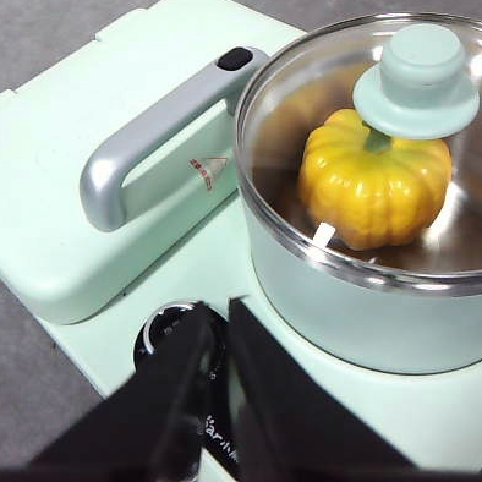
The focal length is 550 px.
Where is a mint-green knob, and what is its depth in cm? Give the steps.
Position in the image: (417, 96)
Opposite edges: (354, 105), (463, 69)
Size in pixels = sqrt((463 - 354)^2 + (105 - 69)^2) = 115 px
True size ≈ 4.4 cm
Depth = focal length * true size / size in pixels = 550 * 4.4 / 115 = 21.0 cm
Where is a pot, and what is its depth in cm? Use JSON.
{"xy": [428, 305], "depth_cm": 21.0}
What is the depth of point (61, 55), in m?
0.570
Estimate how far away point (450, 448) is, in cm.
24.2
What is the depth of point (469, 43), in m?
0.275
